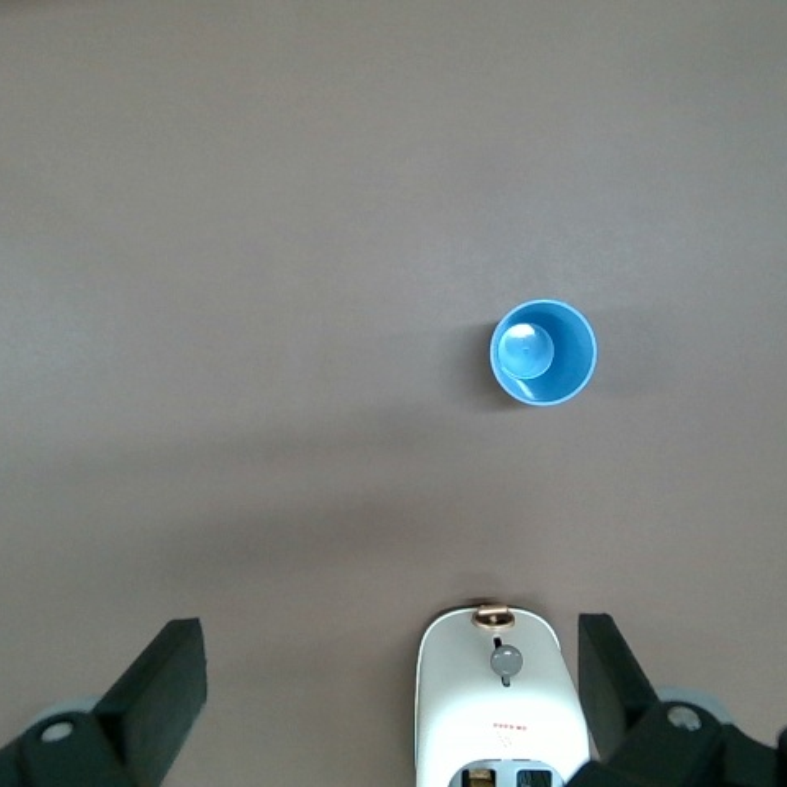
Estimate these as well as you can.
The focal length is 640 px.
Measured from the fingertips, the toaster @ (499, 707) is 35 centimeters away.
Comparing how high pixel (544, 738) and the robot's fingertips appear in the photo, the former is lower.
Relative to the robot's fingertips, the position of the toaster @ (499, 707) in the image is lower.
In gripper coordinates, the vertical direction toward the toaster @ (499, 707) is down.
